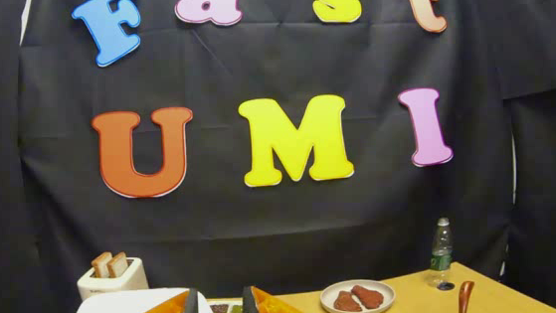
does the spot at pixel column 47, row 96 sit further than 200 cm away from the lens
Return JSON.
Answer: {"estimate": false}
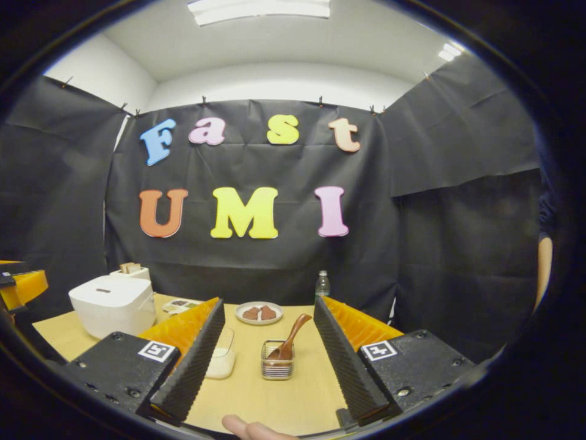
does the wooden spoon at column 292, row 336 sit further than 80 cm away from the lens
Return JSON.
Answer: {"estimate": false}
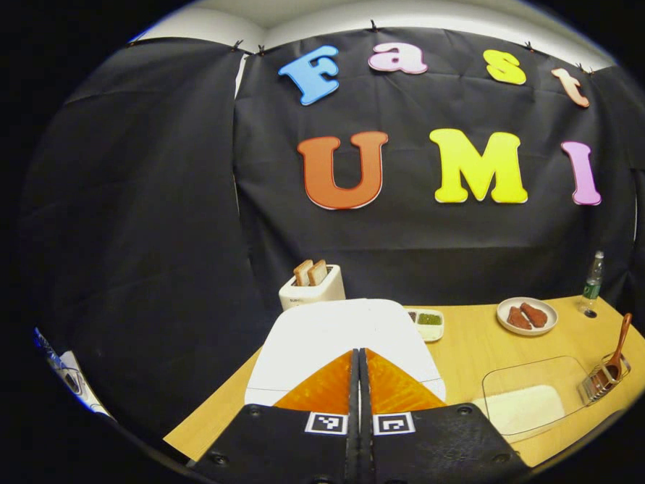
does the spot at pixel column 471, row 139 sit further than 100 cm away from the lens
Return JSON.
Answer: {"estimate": false}
